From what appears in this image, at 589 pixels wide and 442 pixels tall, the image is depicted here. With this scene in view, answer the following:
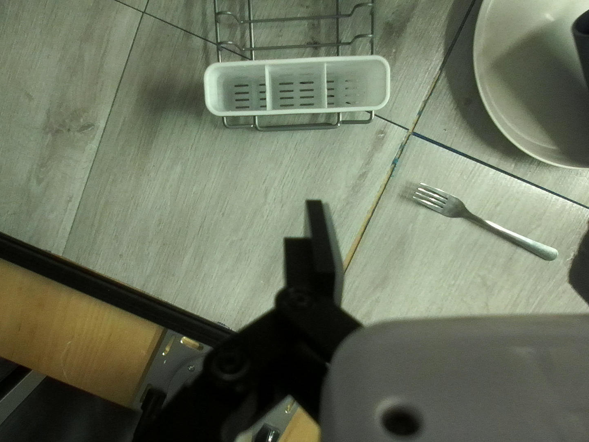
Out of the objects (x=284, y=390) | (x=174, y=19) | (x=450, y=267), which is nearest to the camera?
(x=284, y=390)

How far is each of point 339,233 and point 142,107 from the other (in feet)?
0.861

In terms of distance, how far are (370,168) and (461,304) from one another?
196 mm

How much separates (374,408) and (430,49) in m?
0.466

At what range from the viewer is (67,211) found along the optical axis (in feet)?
1.667

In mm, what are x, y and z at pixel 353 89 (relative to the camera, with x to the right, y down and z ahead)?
(55, -123, 416)

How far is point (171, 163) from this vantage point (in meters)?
0.494

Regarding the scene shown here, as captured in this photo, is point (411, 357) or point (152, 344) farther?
point (152, 344)

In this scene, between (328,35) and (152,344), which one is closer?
(328,35)

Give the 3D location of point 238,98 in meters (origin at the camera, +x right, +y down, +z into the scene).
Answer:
(-0.051, -0.111, 0.396)

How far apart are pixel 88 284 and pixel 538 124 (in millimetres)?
536

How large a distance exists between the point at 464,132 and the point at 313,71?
197mm

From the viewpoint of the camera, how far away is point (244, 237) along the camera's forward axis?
51.3 cm

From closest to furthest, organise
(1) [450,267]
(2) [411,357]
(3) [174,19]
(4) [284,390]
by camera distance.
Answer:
(2) [411,357] → (4) [284,390] → (3) [174,19] → (1) [450,267]

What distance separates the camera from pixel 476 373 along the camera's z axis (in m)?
0.072

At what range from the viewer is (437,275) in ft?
1.706

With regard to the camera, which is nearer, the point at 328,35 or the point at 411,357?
the point at 411,357

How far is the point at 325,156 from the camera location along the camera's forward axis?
0.491 metres

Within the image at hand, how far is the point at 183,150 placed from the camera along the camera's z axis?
0.491 metres

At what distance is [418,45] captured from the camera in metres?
0.465

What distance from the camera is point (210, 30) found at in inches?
18.24

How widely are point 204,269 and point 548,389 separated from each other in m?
0.476

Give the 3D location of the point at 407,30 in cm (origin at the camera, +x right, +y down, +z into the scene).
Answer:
(11.6, -19.7, 46.2)
